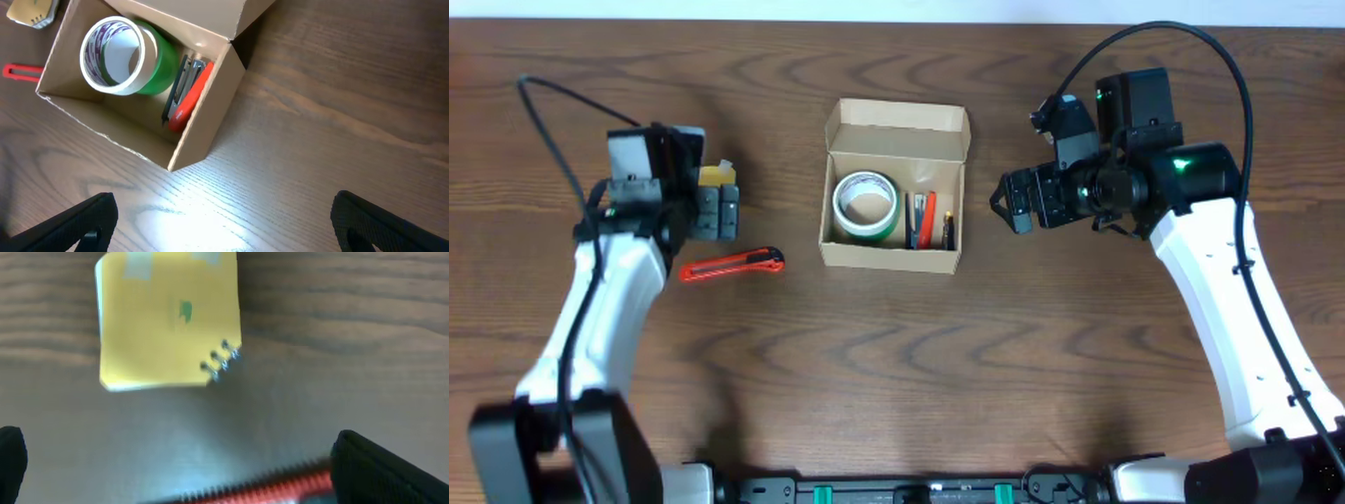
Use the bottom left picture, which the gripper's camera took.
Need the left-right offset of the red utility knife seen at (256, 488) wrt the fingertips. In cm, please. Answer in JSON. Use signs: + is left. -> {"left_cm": -4.6}
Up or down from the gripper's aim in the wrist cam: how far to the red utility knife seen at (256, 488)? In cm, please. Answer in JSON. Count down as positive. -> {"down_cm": 9.1}
